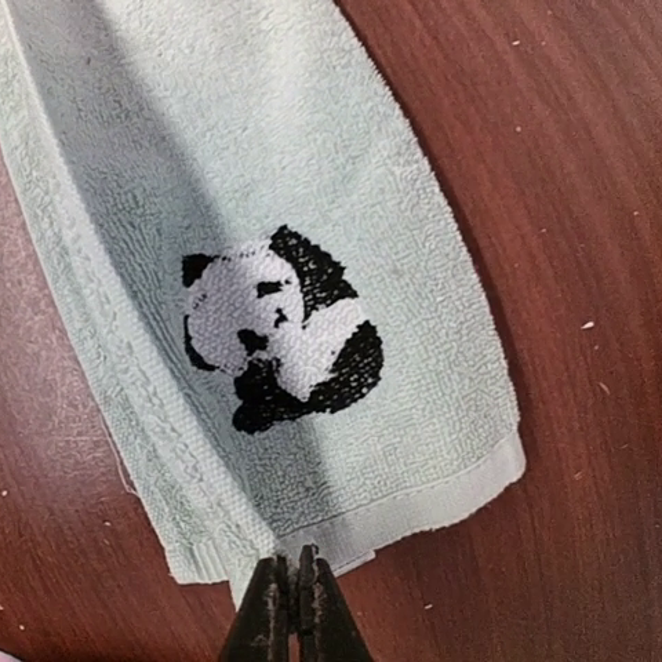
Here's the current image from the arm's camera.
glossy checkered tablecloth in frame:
no
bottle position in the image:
can't see any bottle
panda position in the image:
(280,331)
